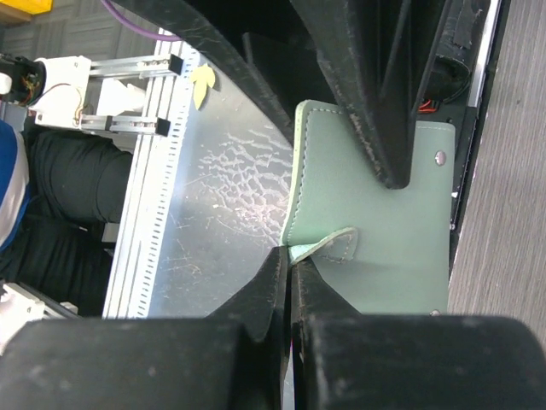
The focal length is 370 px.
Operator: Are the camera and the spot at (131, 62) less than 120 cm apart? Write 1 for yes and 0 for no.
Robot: 1
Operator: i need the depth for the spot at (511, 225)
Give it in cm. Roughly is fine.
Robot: About 37 cm.
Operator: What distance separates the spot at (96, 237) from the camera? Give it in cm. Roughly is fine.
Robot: About 103 cm.
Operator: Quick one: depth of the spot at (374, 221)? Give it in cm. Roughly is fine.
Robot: About 14 cm.
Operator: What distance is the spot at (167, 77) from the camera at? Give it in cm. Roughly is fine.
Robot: About 70 cm.
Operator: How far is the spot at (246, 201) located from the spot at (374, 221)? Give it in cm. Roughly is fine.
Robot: About 44 cm.
